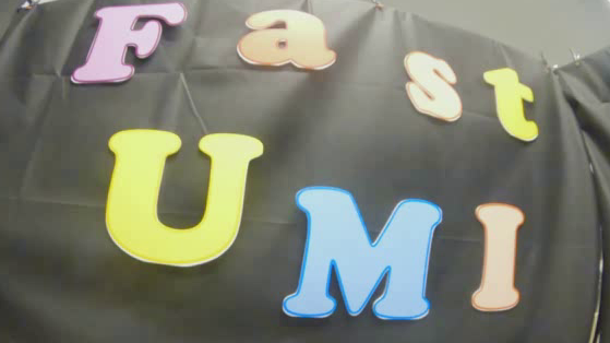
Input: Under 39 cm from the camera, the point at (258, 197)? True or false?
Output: false
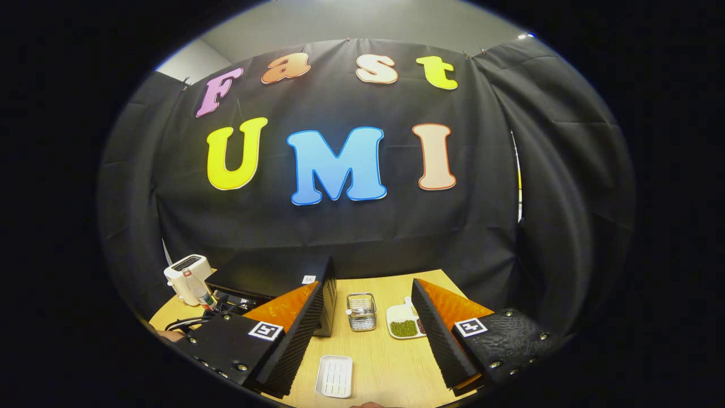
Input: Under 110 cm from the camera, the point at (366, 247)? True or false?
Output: true
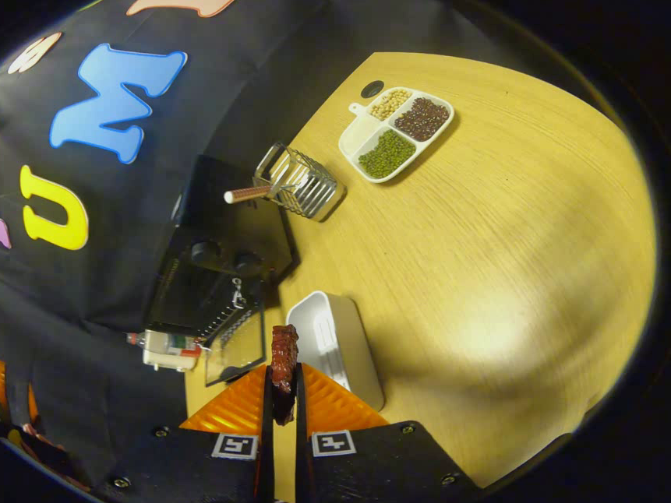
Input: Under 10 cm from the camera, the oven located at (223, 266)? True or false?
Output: false
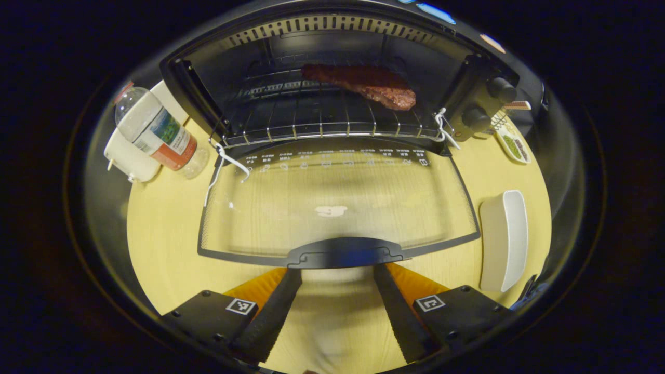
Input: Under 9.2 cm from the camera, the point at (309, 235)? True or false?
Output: false
